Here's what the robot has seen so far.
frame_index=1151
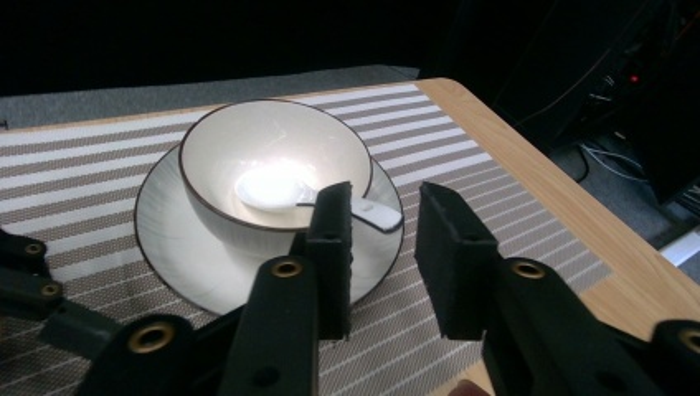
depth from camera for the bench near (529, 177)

Close to 377 millimeters.

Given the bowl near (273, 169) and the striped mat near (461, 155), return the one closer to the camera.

Closer: the bowl

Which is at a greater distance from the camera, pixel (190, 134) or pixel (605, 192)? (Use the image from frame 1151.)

Pixel (605, 192), it's more distant.

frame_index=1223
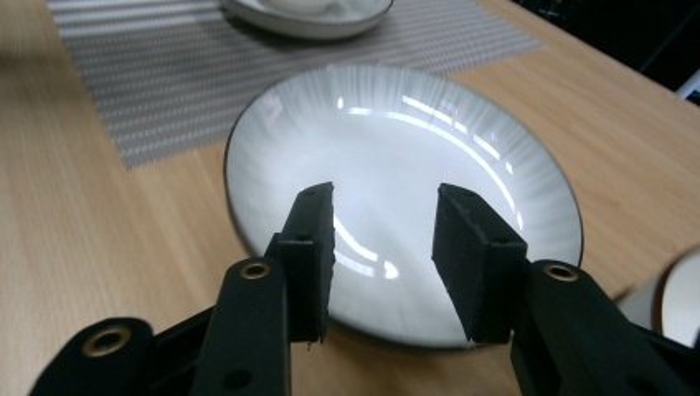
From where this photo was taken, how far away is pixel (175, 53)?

277 millimeters from the camera.

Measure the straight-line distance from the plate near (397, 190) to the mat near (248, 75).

Around 153 millimeters.

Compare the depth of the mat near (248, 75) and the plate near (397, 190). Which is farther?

The mat, it's more distant.

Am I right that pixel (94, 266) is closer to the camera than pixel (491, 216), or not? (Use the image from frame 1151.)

Yes.

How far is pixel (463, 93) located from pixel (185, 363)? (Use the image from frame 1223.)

Close to 223 millimeters.

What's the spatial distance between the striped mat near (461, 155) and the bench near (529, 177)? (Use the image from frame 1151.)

Somewhere around 74 millimeters.

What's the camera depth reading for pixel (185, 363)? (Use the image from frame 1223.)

Somewhere near 62 millimeters.

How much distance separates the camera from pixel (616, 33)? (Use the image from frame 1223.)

Somewhere near 1483 millimeters.

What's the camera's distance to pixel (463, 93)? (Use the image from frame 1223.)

Roughly 234 millimeters.

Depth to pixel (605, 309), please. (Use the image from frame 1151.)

It's 279 millimeters away.

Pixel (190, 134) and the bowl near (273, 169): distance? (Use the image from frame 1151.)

~60 millimeters

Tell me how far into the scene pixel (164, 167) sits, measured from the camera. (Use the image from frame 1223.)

Maybe 204 millimeters.

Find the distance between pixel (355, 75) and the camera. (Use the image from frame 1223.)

231 millimeters from the camera.

